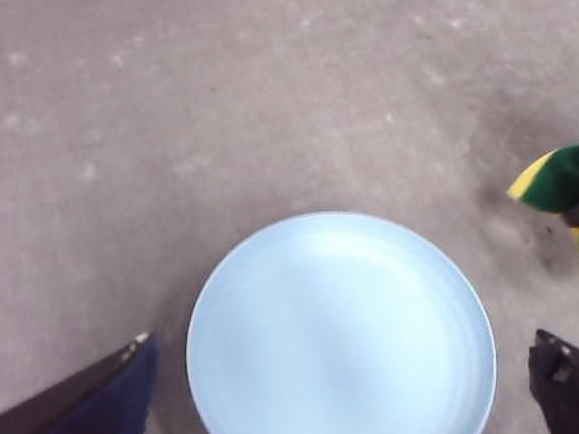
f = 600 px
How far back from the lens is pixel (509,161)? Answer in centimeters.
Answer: I'd estimate 51.9 cm.
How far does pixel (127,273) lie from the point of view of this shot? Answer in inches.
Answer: Roughly 17.1 in from the viewpoint.
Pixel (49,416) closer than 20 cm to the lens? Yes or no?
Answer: yes
